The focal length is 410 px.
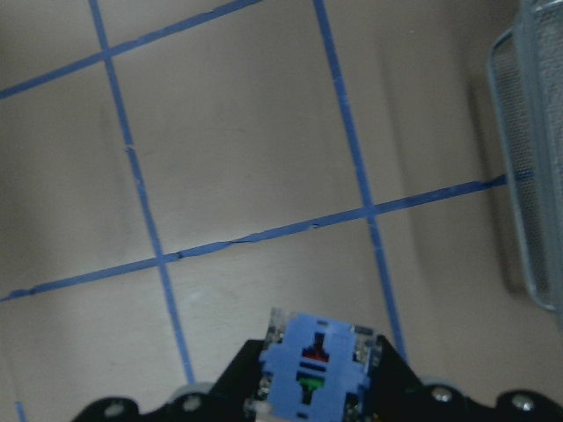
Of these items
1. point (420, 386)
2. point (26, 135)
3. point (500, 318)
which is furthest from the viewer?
point (26, 135)

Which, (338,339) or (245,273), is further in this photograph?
(245,273)

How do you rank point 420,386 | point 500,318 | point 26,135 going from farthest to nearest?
point 26,135 > point 500,318 > point 420,386

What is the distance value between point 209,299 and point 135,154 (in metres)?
0.183

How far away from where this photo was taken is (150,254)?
1.532 feet

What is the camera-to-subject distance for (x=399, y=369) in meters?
0.116

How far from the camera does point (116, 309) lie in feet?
1.585

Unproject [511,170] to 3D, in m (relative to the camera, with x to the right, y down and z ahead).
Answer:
(0.210, -0.038, 0.375)

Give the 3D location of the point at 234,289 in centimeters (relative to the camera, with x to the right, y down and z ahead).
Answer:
(-5.4, 8.7, 45.1)

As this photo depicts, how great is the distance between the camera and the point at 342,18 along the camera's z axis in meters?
0.399

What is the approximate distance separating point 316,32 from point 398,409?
378 millimetres

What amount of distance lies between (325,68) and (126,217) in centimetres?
27.5

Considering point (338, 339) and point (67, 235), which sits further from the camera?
point (67, 235)

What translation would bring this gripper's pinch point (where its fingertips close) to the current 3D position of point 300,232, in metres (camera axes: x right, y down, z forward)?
(0.006, -0.035, 0.270)

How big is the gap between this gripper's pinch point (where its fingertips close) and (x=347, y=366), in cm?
4.3

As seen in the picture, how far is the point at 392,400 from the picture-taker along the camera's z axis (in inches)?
4.25

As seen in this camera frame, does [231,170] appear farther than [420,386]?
Yes

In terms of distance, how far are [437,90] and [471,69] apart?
1.38 inches

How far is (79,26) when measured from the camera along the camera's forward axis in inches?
17.96

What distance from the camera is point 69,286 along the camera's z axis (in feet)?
1.618

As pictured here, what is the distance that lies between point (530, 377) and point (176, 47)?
492 mm

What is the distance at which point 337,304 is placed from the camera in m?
0.430

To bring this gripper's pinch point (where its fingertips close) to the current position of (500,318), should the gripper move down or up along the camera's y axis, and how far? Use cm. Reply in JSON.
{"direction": "down", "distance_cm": 4.8}

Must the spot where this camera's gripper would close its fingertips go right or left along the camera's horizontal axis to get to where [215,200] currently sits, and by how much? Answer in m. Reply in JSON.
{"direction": "left", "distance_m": 0.086}

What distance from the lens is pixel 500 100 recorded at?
1.232 feet

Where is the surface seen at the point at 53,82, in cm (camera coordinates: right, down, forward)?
(-26.5, -14.9, 47.0)

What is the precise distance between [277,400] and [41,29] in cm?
51.8
